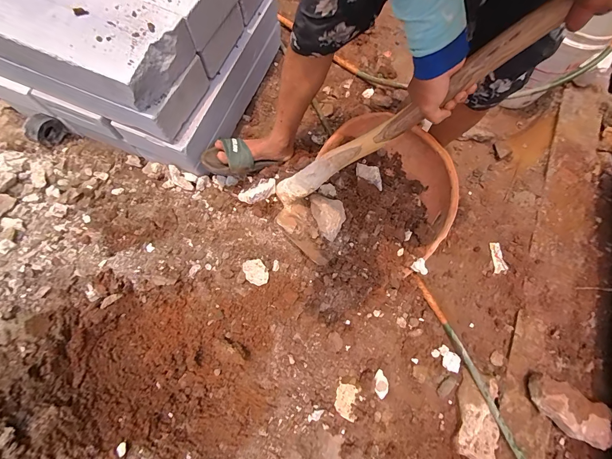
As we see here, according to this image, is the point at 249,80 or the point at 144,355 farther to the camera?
the point at 249,80

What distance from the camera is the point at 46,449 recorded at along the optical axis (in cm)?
60.9

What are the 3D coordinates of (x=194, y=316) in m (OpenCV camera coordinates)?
(-0.287, 0.223, 0.860)

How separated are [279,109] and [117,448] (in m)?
0.820

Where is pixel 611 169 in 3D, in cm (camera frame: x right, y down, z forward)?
(115.0, -22.8, 110.7)

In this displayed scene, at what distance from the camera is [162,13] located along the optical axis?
667 millimetres

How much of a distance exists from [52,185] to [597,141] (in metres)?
1.865

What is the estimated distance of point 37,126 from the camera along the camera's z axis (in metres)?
0.907

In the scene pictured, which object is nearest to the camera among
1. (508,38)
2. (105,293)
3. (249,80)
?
(508,38)

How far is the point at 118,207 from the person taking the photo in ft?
2.987

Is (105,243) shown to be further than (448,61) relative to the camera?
Yes

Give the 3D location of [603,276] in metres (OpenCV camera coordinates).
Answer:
(0.987, 0.154, 0.993)

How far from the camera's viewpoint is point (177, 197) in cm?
93.9

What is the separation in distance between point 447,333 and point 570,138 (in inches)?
36.46

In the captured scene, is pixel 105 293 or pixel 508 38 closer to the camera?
pixel 508 38

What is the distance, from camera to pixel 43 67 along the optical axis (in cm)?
69.2

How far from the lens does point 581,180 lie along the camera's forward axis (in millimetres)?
1113

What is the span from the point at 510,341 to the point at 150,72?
1207 millimetres

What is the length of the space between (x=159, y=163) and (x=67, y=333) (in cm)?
48.5

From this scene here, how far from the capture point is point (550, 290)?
991 millimetres

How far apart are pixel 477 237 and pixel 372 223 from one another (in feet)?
1.464

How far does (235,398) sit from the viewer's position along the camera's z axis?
0.789m

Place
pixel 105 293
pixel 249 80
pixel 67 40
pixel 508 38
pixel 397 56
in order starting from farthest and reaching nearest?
1. pixel 397 56
2. pixel 249 80
3. pixel 105 293
4. pixel 67 40
5. pixel 508 38
